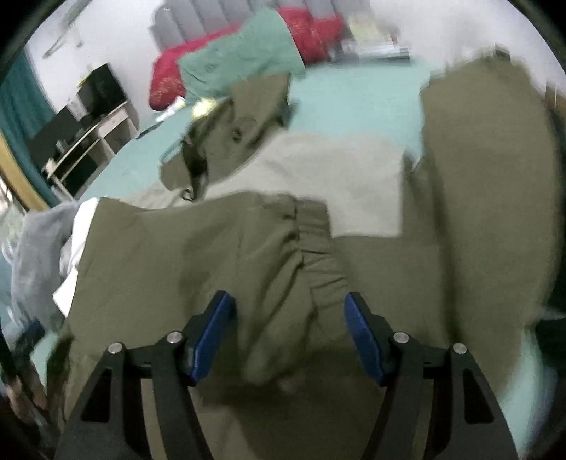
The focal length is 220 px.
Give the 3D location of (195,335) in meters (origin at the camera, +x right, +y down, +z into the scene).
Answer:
(-0.038, 0.041, 0.078)

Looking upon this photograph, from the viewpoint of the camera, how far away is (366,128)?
0.309 m

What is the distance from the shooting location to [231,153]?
30.5cm

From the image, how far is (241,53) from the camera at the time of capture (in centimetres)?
54.4

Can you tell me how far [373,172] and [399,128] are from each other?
134 millimetres

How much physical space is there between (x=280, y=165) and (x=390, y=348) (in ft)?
0.918

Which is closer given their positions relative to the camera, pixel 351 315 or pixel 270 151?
pixel 351 315

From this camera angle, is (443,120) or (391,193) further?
(391,193)

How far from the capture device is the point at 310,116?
38.6cm

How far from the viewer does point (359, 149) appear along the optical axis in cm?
27.9

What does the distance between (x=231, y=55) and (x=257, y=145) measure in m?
0.561

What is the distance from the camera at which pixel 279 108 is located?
14.59 inches

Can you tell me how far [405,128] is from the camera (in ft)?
0.938

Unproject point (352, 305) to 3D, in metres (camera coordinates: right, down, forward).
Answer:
(0.034, 0.035, 0.103)

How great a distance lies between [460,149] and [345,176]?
0.493 ft

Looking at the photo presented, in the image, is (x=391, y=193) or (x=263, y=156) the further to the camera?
(x=263, y=156)

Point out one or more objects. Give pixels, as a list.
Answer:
- jacket [177, 254]

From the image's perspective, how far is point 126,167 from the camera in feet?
2.145
